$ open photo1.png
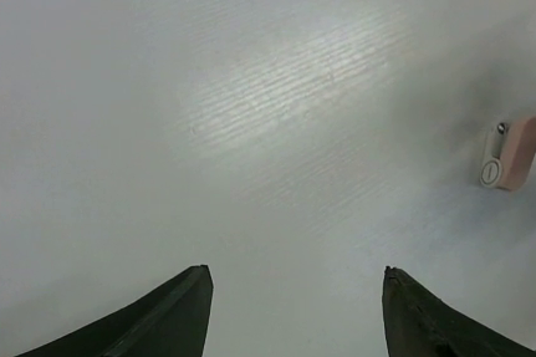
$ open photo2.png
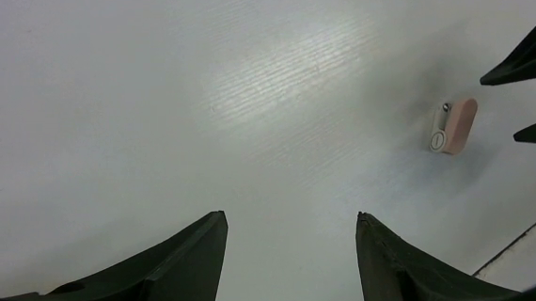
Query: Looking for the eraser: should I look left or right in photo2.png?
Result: right
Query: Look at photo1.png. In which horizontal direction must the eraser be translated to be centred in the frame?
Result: left
